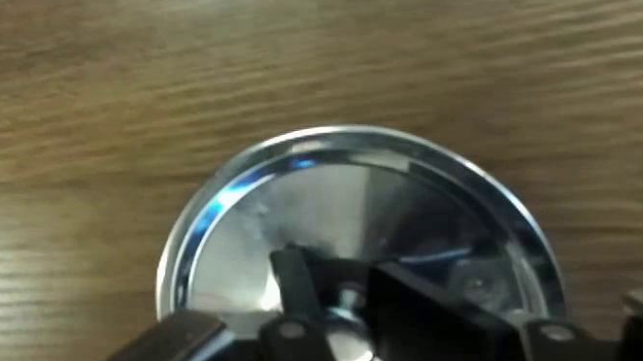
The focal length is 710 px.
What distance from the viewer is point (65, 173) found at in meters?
0.241

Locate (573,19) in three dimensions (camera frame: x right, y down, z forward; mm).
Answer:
(66, -42, 202)

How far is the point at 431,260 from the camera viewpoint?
179 millimetres

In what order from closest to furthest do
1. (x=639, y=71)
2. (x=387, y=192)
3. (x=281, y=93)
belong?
1. (x=387, y=192)
2. (x=639, y=71)
3. (x=281, y=93)

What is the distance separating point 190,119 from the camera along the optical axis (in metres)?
0.229

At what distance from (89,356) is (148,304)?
0.110 feet

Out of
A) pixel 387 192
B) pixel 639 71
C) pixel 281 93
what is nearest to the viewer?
pixel 387 192

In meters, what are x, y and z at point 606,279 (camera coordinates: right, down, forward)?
(0.079, 0.028, 0.209)

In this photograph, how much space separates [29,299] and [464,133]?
16.4 cm

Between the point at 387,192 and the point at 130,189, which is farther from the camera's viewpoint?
the point at 130,189

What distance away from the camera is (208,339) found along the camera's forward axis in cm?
11.7

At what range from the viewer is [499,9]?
0.674ft

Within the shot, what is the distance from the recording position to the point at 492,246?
179 millimetres

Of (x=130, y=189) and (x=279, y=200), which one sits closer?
(x=279, y=200)

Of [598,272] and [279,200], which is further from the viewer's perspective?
[598,272]

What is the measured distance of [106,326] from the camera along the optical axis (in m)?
0.247

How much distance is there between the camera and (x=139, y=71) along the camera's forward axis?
0.230 metres

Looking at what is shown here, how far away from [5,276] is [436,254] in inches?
6.47

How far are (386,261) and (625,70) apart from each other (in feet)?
0.273

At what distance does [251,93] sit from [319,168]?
0.187 feet

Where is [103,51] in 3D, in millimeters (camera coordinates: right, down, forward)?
(-72, -43, 232)

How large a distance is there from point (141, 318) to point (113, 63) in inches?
3.49

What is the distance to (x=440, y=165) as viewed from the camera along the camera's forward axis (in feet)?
0.571
